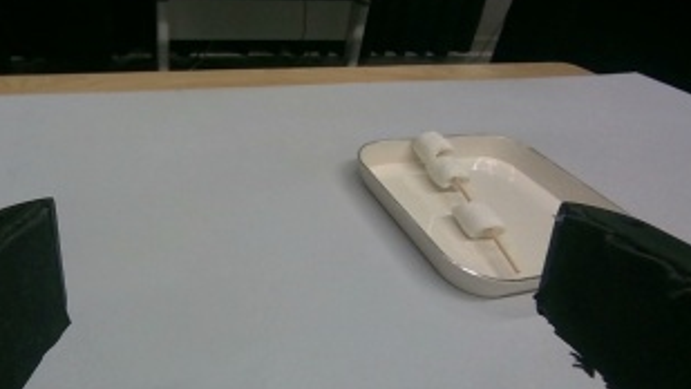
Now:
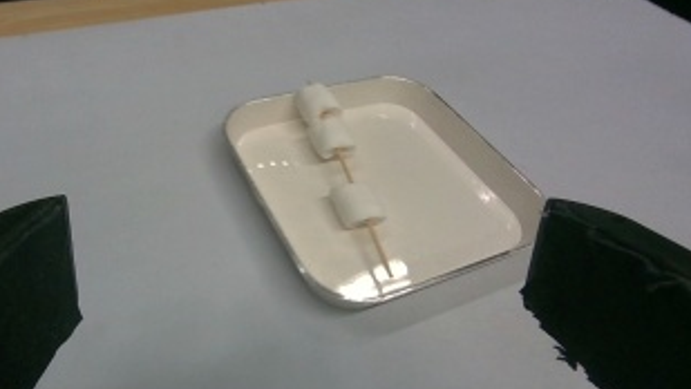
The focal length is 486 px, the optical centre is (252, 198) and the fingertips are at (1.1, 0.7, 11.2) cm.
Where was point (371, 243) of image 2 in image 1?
[497, 250]
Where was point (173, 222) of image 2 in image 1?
[321, 222]
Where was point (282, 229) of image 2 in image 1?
[421, 228]
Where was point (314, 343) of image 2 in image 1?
[454, 318]
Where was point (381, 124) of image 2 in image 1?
[485, 172]
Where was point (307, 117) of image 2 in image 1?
[425, 157]
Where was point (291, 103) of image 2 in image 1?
[409, 149]
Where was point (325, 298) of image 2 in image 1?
[461, 285]
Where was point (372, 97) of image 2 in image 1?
[475, 150]
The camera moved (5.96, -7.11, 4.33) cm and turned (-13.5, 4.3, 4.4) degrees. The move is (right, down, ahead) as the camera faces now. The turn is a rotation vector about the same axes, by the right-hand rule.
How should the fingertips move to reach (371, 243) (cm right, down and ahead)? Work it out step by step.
Same point in image 1: (497, 250)
Lens distortion: small
Corrected for the turn = (497, 250) rotated by (13.5, -4.3, -4.4) degrees = (453, 118)
Shift in y = 118 - 243 = -125 px
Pixels from centre = 118 - 198 = -80 px
Depth = (focal length · move down - pixels from centre · move ahead) / shift = (486 · (-7.11) - (-80) · 4.33) / (-125) = (-3455.46 - (-346.4)) / (-125) = -3109.06 / (-125) = 24.9 cm
Right of the camera = (x - centre x) · depth / focal length = (371 - 252) · 24.9 / 486 = 6.1 cm
Down from the camera = (y - centre y) · depth / focal length = (243 - 198) · 24.9 / 486 = 2.3 cm
Offset = (right, down, depth) - fingertips = (6.1, 2.3, 24.9) - (1.1, 0.7, 11.2) = (5.0, 1.6, 13.7) cm
Between the fingers? no
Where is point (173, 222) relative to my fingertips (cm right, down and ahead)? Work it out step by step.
Same point in image 1: (321, 222)
Lens distortion: small
Corrected for the turn = (321, 222) rotated by (13.5, -4.3, -4.4) degrees = (282, 103)
Shift in y = 103 - 222 = -119 px
Pixels from centre = 103 - 198 = -95 px
Depth = (focal length · move down - pixels from centre · move ahead) / shift = (486 · (-7.11) - (-95) · 4.33) / (-119) = (-3455.46 - (-411.35)) / (-119) = -3044.11 / (-119) = 25.6 cm
Right of the camera = (x - centre x) · depth / focal length = (173 - 252) · 25.6 / 486 = -4.2 cm
Down from the camera = (y - centre y) · depth / focal length = (222 - 198) · 25.6 / 486 = 1.3 cm
Offset = (right, down, depth) - fingertips = (-4.2, 1.3, 25.6) - (1.1, 0.7, 11.2) = (-5.3, 0.6, 14.4) cm
Between the fingers? no
